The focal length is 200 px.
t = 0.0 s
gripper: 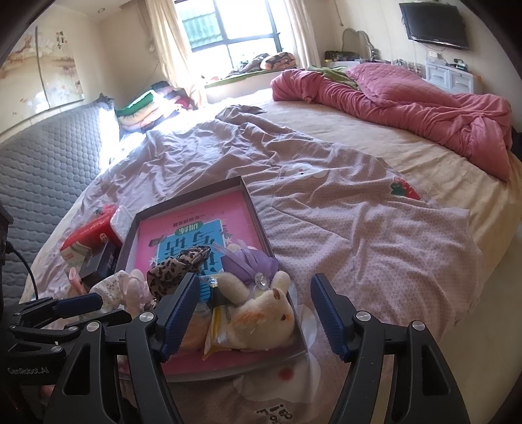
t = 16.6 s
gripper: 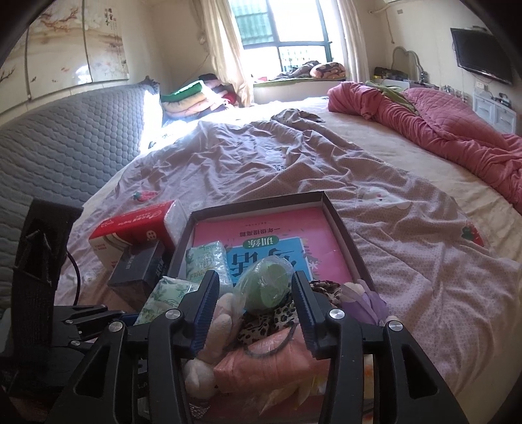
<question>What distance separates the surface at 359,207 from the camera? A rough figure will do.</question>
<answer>approximately 301 millimetres</answer>
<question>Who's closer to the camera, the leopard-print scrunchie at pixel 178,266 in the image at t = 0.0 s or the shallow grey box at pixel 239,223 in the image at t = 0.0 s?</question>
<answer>the leopard-print scrunchie</answer>
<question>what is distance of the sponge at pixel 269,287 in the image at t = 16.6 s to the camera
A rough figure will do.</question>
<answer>approximately 158 millimetres</answer>
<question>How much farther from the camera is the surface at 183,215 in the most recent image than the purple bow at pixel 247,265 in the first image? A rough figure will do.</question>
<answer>145 millimetres</answer>
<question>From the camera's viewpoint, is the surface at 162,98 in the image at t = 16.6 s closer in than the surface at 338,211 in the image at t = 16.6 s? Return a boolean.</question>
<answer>false</answer>
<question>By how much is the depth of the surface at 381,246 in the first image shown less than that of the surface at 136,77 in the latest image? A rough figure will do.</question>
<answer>1143 millimetres</answer>
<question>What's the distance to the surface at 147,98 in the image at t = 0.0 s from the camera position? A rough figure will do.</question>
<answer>approximately 1421 millimetres</answer>
